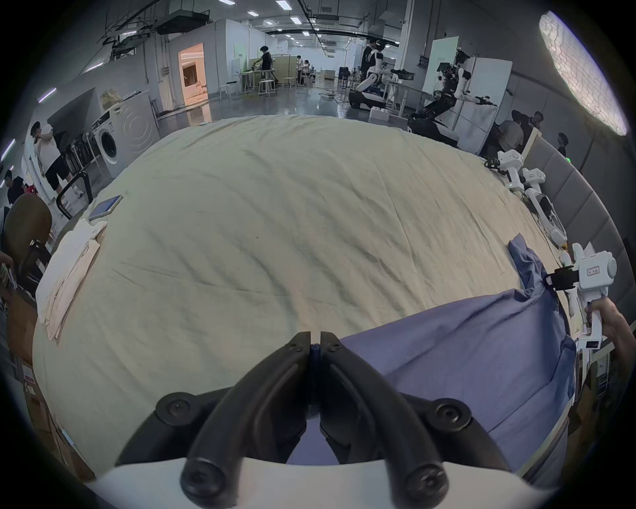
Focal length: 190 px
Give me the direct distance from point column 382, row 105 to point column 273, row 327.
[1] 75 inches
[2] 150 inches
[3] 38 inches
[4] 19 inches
[2]
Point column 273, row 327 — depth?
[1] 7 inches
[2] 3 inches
[1]
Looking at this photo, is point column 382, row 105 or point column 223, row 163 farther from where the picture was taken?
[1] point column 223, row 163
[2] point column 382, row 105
[2]
